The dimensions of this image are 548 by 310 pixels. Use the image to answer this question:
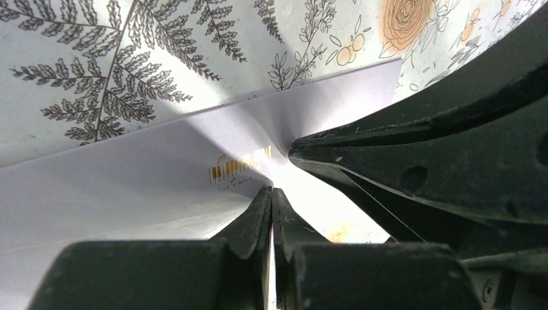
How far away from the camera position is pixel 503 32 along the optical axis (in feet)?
0.734

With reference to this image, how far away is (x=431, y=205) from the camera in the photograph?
62 mm

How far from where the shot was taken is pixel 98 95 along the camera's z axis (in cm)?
8.6

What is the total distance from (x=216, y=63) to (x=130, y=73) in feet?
0.096

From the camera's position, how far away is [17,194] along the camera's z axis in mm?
85

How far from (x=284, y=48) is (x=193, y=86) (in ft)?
0.134

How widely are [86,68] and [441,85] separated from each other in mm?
103

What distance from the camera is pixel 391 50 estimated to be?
0.508ft

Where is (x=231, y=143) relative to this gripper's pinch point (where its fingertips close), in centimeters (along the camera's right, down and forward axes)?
(-1.7, -2.5, -2.7)

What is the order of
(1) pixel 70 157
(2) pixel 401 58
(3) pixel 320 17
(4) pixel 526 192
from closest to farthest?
(4) pixel 526 192, (1) pixel 70 157, (3) pixel 320 17, (2) pixel 401 58

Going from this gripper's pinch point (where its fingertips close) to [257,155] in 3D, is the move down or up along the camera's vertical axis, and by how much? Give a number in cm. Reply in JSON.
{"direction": "up", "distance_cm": 2.0}

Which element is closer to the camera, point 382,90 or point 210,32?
point 210,32

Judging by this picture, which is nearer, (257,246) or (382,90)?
(257,246)

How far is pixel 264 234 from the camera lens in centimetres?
8.6

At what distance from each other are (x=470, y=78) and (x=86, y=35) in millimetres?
103

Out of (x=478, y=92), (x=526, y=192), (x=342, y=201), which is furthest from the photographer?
(x=342, y=201)

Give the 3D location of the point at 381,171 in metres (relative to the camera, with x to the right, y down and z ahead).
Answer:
(0.031, 0.004, 0.082)

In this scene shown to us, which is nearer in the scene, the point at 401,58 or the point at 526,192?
the point at 526,192

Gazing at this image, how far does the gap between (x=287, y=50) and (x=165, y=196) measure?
0.262 ft

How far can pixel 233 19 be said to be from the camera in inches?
3.84

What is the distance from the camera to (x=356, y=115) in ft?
0.537

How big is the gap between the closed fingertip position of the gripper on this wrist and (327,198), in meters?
0.057

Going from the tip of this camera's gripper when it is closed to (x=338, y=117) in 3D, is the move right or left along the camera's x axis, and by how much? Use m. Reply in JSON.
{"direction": "right", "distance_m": 0.038}

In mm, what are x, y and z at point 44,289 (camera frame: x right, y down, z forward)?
(-26, 15, 31)

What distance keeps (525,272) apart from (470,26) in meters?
0.191

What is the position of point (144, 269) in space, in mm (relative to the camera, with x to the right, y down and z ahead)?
(-15, 13, 32)

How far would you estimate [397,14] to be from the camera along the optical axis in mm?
143
